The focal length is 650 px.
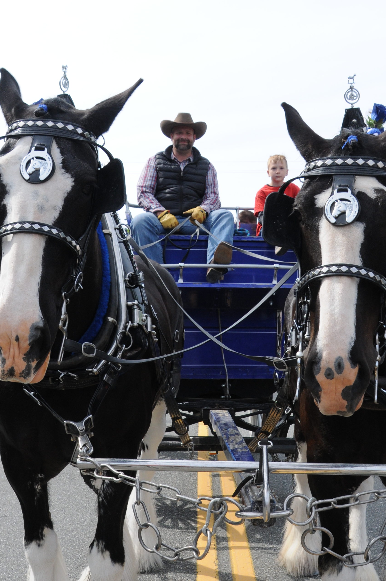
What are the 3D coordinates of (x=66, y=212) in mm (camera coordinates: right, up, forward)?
(-483, 296, 2509)

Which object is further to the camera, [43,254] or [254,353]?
[254,353]

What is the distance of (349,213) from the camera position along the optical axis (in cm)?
232

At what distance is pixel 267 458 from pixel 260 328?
2.64 metres

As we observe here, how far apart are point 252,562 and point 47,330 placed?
9.34 ft

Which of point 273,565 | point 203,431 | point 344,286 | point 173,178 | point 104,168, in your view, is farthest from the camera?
point 203,431

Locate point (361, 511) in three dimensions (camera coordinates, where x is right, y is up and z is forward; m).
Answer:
(1.09, -1.43, 4.10)

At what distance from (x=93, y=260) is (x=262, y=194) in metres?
4.09

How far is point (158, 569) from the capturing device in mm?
4206

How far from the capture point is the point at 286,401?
371 centimetres

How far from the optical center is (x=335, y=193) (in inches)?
93.5

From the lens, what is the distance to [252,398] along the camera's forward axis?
4.74 metres

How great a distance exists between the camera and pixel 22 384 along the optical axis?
2864 mm

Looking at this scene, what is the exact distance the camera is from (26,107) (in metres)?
2.92

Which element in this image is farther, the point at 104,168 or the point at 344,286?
the point at 104,168

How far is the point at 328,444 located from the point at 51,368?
1217 millimetres

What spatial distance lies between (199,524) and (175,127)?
3495 mm

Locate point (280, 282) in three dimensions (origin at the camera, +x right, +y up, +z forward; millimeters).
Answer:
(520, 45, 3850)

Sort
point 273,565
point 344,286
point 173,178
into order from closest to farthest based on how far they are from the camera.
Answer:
1. point 344,286
2. point 273,565
3. point 173,178

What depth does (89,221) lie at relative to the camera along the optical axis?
2.68 meters

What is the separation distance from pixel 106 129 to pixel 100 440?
4.58 ft

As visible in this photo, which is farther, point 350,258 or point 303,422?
point 303,422

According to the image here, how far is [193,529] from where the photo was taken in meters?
5.09
